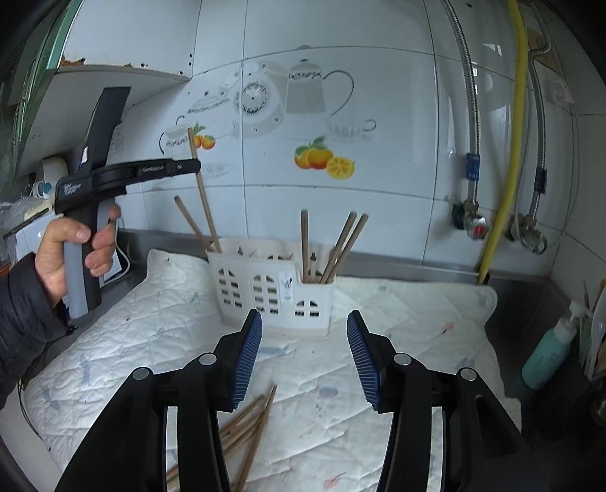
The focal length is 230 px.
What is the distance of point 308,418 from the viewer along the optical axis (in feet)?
0.768

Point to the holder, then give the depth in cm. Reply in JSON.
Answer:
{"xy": [273, 288], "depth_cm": 33.0}

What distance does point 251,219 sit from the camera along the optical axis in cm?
43.6

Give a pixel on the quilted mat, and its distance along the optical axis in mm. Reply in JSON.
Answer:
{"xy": [398, 322], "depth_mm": 380}

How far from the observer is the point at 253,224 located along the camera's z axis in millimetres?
440

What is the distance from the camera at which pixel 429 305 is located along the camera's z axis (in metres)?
0.356

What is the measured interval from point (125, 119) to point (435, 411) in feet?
2.943

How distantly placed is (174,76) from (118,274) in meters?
0.555

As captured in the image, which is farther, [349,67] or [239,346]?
[349,67]

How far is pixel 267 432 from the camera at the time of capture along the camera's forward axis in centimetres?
21.4

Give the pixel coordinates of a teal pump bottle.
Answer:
(549, 352)

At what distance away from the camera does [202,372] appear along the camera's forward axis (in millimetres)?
67

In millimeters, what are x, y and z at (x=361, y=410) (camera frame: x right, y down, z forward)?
(75, 191, 241)

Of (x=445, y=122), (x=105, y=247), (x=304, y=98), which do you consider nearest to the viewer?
(x=105, y=247)

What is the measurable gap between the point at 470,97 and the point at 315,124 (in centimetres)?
25.0

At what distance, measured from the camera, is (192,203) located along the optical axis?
461 millimetres

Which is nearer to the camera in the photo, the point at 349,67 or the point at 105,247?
the point at 105,247

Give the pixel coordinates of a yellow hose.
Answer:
(513,163)

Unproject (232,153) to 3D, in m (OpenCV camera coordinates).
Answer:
(-0.129, -0.192, 0.388)

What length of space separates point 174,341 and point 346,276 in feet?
1.051

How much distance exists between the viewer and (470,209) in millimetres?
275
